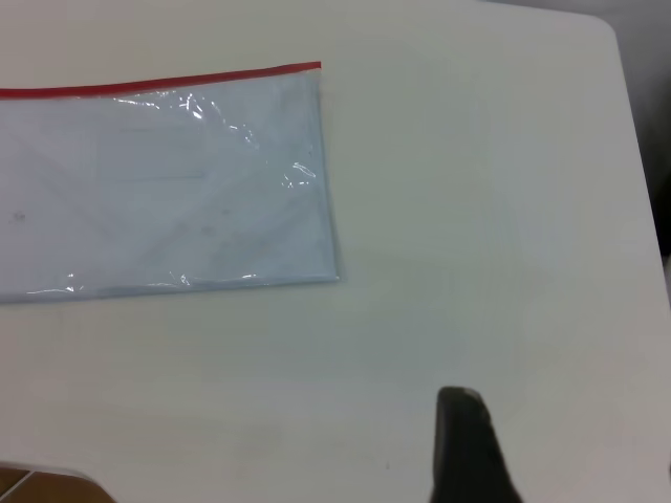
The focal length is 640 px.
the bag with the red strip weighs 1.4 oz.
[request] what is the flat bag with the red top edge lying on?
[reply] a white tabletop
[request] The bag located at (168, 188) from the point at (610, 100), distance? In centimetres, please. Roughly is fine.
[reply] 44
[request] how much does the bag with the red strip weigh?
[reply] 1.4 oz
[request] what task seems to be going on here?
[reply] it's hard to be sure, but it may be about handling the bag with the gripper.
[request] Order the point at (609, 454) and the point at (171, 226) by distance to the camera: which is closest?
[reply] point at (609, 454)
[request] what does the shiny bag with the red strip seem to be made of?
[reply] it looks like thin, see-through plastic.
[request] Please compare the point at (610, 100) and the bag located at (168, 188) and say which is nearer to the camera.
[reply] bag located at (168, 188)
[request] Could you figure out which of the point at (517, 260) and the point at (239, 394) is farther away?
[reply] point at (517, 260)
